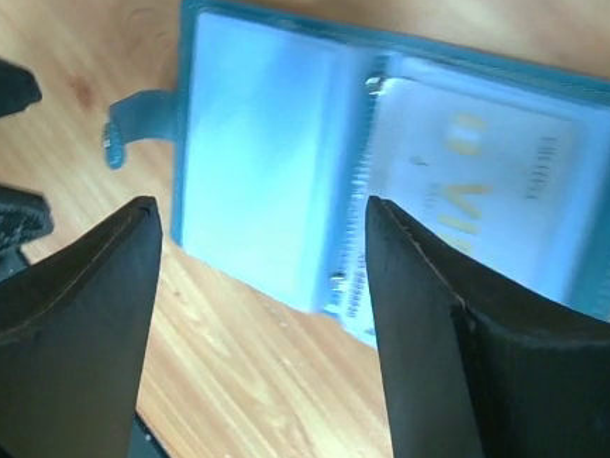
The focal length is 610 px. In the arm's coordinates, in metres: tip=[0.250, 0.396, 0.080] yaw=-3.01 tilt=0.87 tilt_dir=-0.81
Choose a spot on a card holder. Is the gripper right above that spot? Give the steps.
Card holder: pixel (323, 114)
Spot straight below the gripper: (340, 167)
Offset right in the image ≈ -0.007 m
Offset up in the image ≈ 0.016 m
Image right, in the arm's axes = (cos(yaw), sin(yaw)) = (cos(-3.01), sin(-3.01)) = (-0.991, -0.131)
Image up, in the arm's axes = (-sin(yaw), cos(yaw)) = (0.131, -0.991)
Move = offset right * image right + offset up * image up = -0.007 * (-0.991, -0.131) + 0.016 * (0.131, -0.991) = (0.009, -0.015) m
Target = tip + move = (0.250, 0.396) + (0.009, -0.015) = (0.259, 0.381) m
Distance to move = sqrt(0.009^2 + (-0.015)^2) = 0.017 m
Lined up (within 0.02 m)? 0.017 < 0.02, so yes
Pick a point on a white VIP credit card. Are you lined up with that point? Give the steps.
White VIP credit card: pixel (493, 151)
Spot straight below the gripper: (340, 167)
Offset right in the image ≈ 0.046 m
Offset up in the image ≈ 0.011 m
Image right, in the arm's axes = (cos(yaw), sin(yaw)) = (cos(-3.01), sin(-3.01)) = (-0.991, -0.131)
Image up, in the arm's axes = (-sin(yaw), cos(yaw)) = (0.131, -0.991)
Move = offset right * image right + offset up * image up = 0.046 * (-0.991, -0.131) + 0.011 * (0.131, -0.991) = (-0.044, -0.017) m
Target = tip + move = (0.250, 0.396) + (-0.044, -0.017) = (0.206, 0.379) m
Distance to move = sqrt((-0.044)^2 + (-0.017)^2) = 0.047 m
Lined up (within 0.02 m)? 0.047 >= 0.02, so no
